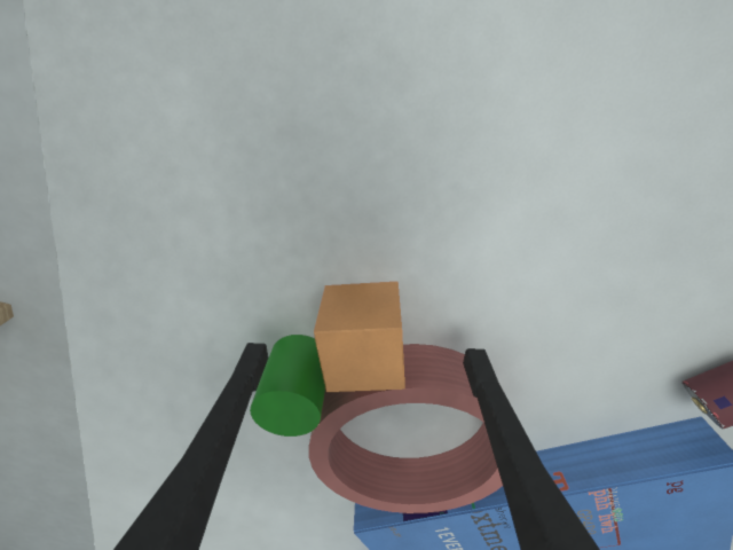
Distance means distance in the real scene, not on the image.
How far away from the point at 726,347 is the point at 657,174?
3.65 inches

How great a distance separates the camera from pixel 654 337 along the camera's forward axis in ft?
0.474

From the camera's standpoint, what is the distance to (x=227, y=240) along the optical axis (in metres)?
0.127

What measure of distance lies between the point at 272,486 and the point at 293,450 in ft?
0.136

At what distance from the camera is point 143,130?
10.9 centimetres

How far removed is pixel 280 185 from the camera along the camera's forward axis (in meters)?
0.116

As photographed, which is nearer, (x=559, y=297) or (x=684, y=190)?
(x=684, y=190)

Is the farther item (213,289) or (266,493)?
(266,493)

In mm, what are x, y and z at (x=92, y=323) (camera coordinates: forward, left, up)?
(150, 119, -21)

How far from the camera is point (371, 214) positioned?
0.121 metres

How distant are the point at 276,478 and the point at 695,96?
0.830ft

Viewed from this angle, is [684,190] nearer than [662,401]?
Yes

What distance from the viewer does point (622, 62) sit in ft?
0.313

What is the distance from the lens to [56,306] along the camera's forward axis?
112.1 cm

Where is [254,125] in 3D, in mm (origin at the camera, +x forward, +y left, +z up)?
(107, 34, 46)

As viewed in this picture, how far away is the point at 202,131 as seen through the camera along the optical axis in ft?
0.355
